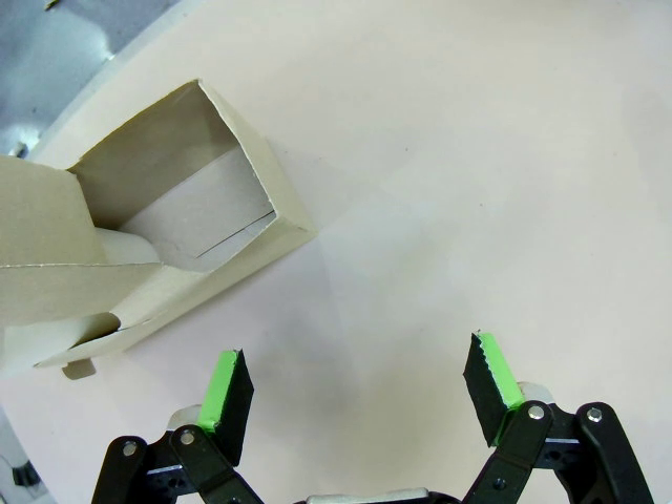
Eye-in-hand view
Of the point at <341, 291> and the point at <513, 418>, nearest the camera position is the point at <513, 418>.
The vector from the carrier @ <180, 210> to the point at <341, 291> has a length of 131 mm.
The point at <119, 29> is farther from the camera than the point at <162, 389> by 1100 mm.
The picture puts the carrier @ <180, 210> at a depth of 261 mm.
